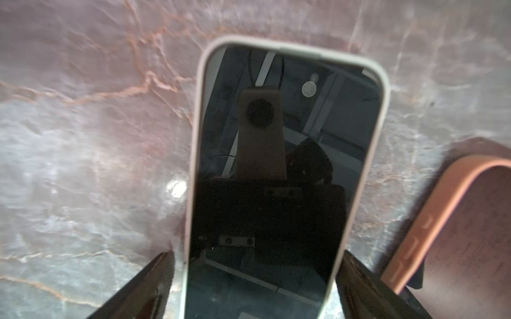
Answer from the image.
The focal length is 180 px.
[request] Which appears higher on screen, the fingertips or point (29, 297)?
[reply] the fingertips
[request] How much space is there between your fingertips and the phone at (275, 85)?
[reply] approximately 8 centimetres
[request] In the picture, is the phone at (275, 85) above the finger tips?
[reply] yes
